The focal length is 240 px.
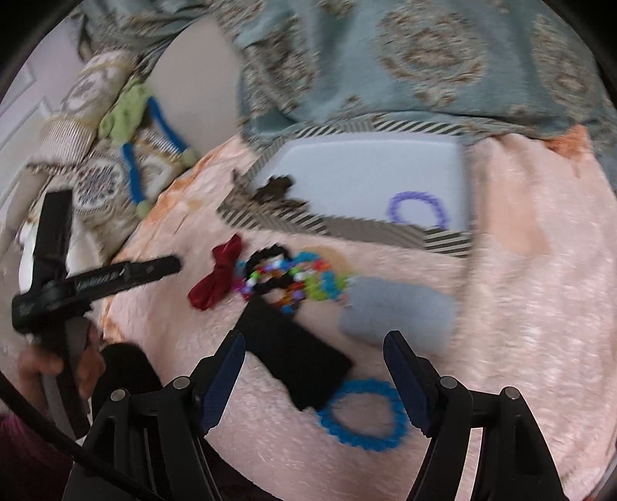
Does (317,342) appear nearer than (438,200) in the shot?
Yes

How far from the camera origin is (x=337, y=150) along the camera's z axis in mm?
367

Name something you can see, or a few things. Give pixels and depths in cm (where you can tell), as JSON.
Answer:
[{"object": "green-and-blue toy", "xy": [131, 123], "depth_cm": 56.3}, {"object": "blue bead bracelet", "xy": [363, 416]}]

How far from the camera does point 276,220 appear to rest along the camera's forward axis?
278mm

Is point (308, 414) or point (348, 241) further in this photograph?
point (348, 241)

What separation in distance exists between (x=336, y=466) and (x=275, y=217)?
25.8 cm

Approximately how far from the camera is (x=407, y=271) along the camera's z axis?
0.674ft

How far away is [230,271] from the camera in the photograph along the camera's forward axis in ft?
0.854

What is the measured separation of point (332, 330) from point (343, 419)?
0.076 m

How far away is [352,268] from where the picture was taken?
0.230 metres

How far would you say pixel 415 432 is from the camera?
0.126m

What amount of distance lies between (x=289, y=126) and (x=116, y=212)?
1.943 ft

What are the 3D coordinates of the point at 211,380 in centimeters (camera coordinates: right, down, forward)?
(-3.5, 3.8, 7.3)

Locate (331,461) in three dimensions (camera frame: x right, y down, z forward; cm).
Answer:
(1.5, 13.9, 13.5)

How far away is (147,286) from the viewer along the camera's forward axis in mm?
319

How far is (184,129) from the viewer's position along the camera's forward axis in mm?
667

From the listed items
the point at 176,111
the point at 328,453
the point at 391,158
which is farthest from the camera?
the point at 176,111

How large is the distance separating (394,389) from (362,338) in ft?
0.147
